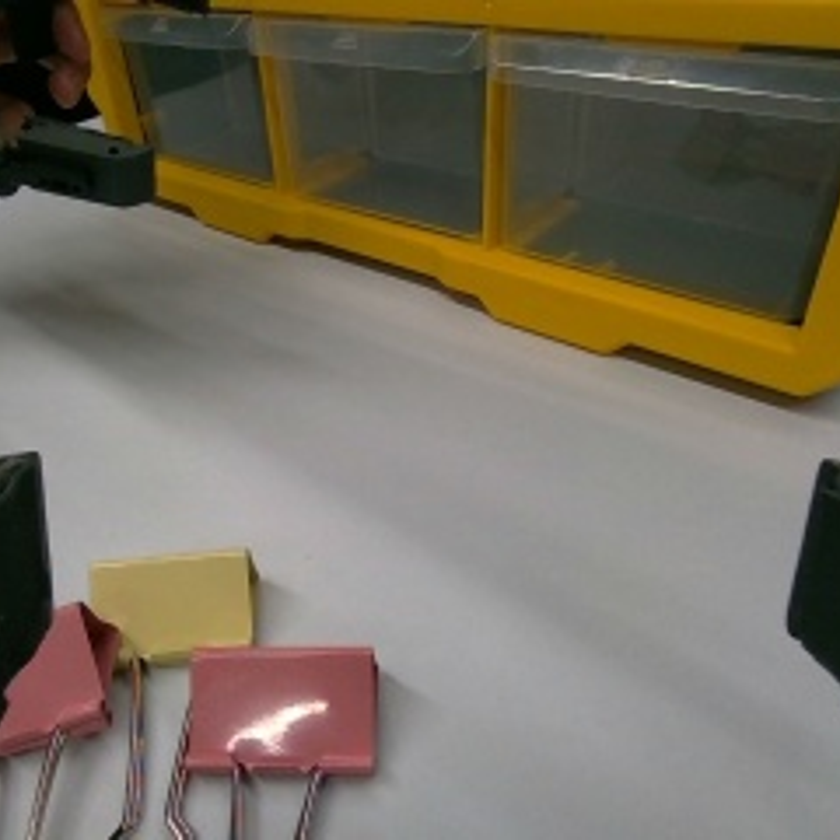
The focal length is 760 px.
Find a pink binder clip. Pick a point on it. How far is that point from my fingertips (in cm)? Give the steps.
Where the fingertips would meet: pixel (402, 464), depth: about 11.2 cm
Pink binder clip: pixel (285, 705), depth: about 16.8 cm
Ahead = object depth - fingertip depth = 16.8 - 11.2 = 5.6 cm
Right of the fingertips: about -2.1 cm
Down from the fingertips: about 5.7 cm
Distance = sqrt(ahead^2 + right^2 + down^2) = sqrt(5.6^2 + (-2.1)^2 + 5.7^2) = 8.3 cm
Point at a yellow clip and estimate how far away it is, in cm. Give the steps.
Location: (176, 600)
Opposite edges: (100, 614), (253, 602)
Span in the image = sqrt((253 - 100)^2 + (614 - 602)^2) = 153 px
Physical span: about 3.9 cm
Depth = focal length * physical span / span in the image = 760 * 3.9 / 153 = 19.4 cm
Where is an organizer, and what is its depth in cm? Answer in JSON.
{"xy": [628, 162], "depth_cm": 25.5}
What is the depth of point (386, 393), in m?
0.276
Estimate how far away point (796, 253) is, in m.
0.233
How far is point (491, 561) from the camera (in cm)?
20.8
